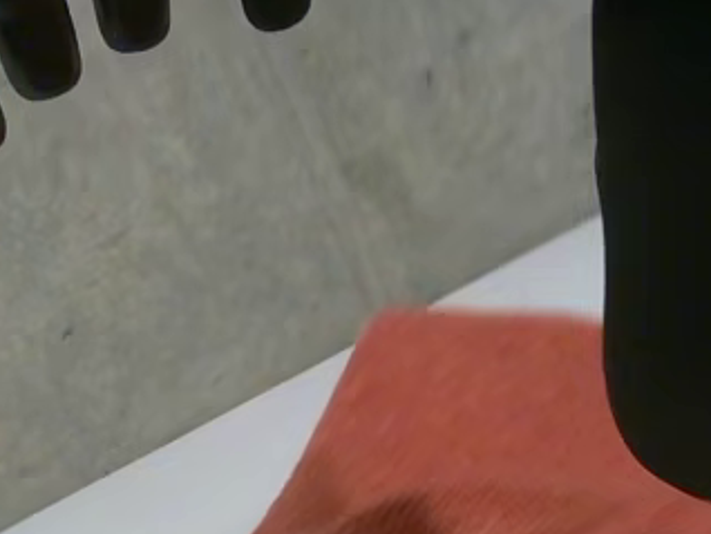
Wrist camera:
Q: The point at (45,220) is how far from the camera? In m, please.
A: 0.556 m
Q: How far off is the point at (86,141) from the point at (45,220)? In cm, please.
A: 5.7 cm
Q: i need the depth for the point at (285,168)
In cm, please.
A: 61.2 cm
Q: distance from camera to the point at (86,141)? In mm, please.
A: 562 mm
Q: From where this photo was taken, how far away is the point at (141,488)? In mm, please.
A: 532 mm
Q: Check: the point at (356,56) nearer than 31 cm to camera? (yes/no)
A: No
